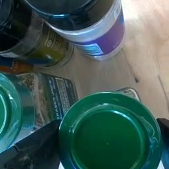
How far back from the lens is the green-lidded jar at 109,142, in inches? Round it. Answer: Around 3 inches
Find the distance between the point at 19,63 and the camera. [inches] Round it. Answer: Around 7 inches
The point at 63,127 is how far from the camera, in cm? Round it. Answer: Around 9 centimetres
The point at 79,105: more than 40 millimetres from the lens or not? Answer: Yes
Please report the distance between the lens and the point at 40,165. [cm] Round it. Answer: Around 7 centimetres
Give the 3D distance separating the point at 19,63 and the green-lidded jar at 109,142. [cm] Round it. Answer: Around 12 centimetres
